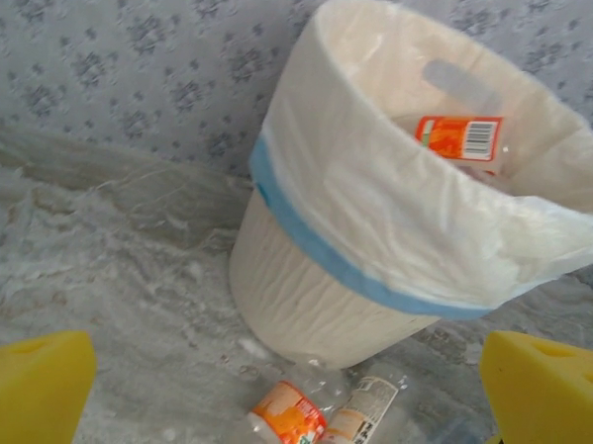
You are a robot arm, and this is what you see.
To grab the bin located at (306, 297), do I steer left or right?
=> Right
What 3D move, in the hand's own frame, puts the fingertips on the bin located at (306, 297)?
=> Right by 0.018 metres / down by 0.141 metres / forward by 0.199 metres
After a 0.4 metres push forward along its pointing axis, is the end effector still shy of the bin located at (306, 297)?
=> No
